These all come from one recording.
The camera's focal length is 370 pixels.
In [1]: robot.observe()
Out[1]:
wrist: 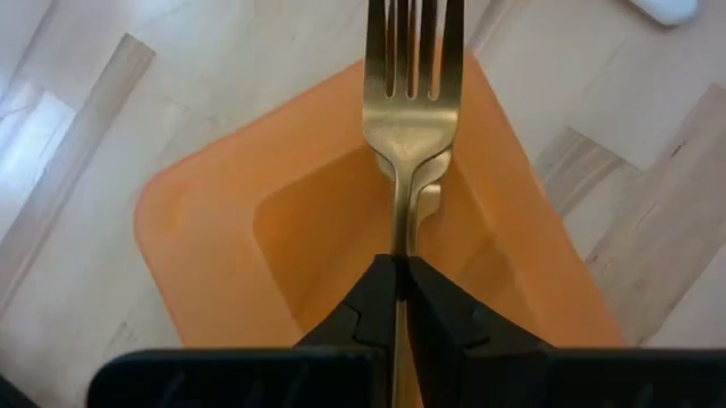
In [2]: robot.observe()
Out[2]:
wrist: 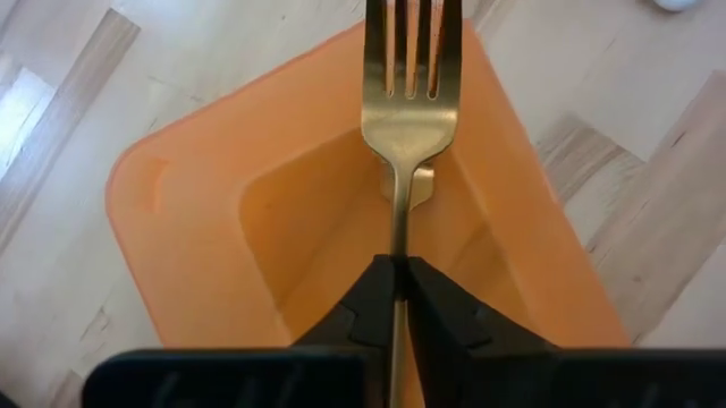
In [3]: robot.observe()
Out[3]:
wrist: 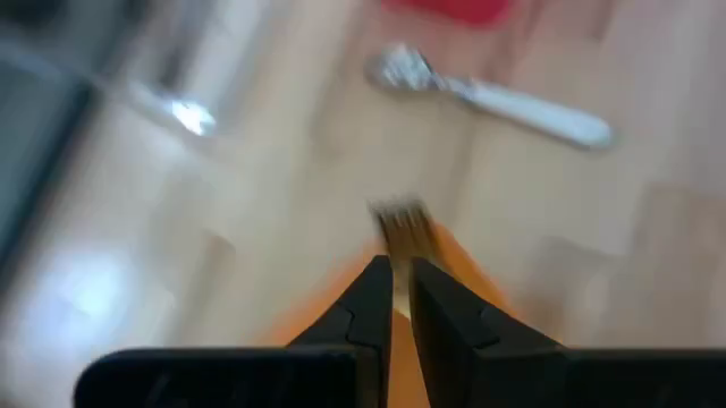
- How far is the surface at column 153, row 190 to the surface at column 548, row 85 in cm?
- The vector from the surface at column 153, row 190 to the surface at column 548, row 85 has a length of 30.7cm.
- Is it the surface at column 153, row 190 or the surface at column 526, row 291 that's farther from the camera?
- Comparing how far the surface at column 153, row 190 and the surface at column 526, row 291 are from the camera, the farther is the surface at column 153, row 190.
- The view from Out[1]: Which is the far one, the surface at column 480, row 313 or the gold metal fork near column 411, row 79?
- Measured from the camera, the farther of the surface at column 480, row 313 and the gold metal fork near column 411, row 79 is the gold metal fork near column 411, row 79.
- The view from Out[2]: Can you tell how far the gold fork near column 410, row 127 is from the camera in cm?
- Looking through the camera, the gold fork near column 410, row 127 is about 10.2cm away.
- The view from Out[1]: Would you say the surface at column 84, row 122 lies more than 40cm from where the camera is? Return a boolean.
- False
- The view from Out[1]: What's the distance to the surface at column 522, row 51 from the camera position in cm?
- Relative to the camera, the surface at column 522, row 51 sits at a depth of 17.2cm.
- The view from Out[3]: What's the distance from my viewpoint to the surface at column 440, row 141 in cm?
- The photo places the surface at column 440, row 141 at a depth of 24.3cm.
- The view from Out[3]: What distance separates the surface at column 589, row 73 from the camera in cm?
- The camera sees the surface at column 589, row 73 at a depth of 22.6cm.
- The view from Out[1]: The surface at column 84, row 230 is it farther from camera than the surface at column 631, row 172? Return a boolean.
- True
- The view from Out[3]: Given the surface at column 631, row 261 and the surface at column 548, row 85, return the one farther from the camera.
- For the surface at column 631, row 261 versus the surface at column 548, row 85, the deeper object is the surface at column 548, row 85.
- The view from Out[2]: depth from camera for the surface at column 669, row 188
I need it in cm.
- The surface at column 669, row 188 is at a depth of 15.8cm.
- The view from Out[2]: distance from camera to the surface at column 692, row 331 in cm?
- The range from the camera to the surface at column 692, row 331 is 15.6cm.
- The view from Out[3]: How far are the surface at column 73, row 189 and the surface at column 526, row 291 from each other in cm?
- The direct distance between the surface at column 73, row 189 and the surface at column 526, row 291 works out to 38.2cm.
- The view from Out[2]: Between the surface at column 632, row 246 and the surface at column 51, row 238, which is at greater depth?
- Between the surface at column 632, row 246 and the surface at column 51, row 238, the one lying at greater depth is the surface at column 51, row 238.
